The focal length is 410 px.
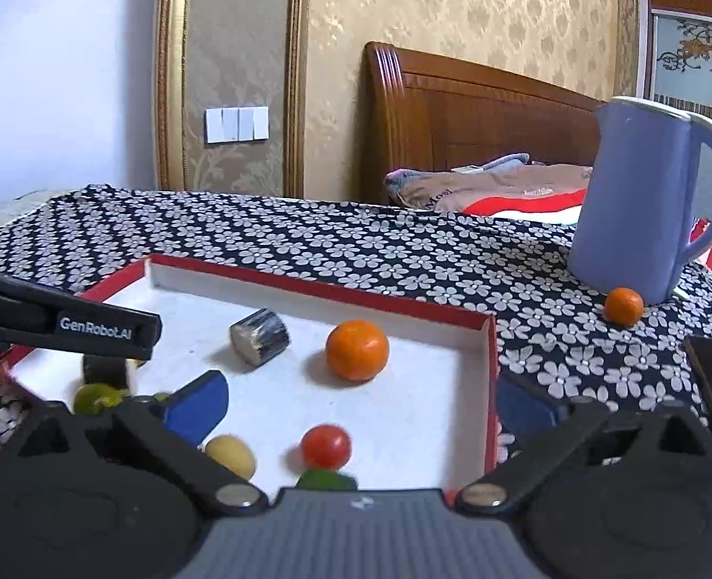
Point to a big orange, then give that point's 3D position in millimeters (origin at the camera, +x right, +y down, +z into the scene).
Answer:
[357,351], at (1, 40, 274)

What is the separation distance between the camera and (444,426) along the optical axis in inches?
9.99

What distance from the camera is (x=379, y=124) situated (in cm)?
121.9

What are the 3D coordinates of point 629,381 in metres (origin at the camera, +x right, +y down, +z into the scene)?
(0.221, 0.077, 0.283)

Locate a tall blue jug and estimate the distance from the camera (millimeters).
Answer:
[650,203], 383 millimeters

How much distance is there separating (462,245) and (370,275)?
16.9 cm

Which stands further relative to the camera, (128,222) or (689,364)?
(128,222)

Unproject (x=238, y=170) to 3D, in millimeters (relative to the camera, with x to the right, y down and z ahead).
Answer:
(-321, -321, 1082)

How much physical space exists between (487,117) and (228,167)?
0.99m

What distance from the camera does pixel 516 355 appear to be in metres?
0.32

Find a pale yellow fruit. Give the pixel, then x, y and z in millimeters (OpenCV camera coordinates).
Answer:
[230, 454], at (-65, 86, 199)

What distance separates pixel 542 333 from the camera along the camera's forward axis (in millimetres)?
352

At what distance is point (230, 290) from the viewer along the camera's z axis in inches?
14.25

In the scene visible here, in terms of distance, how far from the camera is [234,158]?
1062 mm

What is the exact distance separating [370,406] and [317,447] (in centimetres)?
6.4

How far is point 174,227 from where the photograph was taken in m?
0.56

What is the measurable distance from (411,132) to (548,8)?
1.19 metres

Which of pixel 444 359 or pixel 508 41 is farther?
pixel 508 41

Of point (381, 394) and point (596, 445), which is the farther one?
point (381, 394)

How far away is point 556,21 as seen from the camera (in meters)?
1.62

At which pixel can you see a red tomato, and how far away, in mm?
[326, 447], 210 mm
